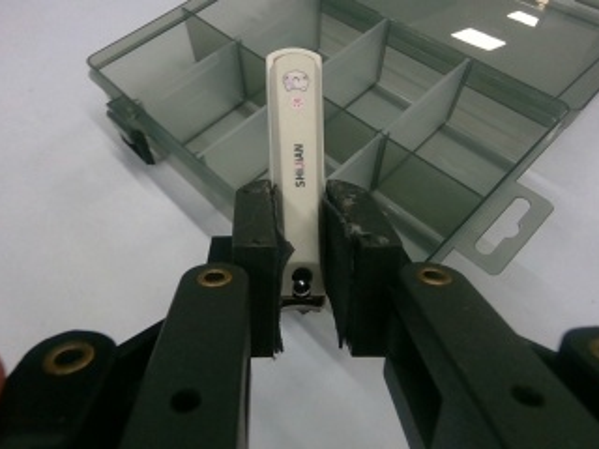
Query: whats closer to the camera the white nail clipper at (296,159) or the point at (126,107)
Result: white nail clipper at (296,159)
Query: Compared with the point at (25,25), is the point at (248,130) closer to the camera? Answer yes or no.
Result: Yes
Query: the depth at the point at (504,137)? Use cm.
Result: 22.3
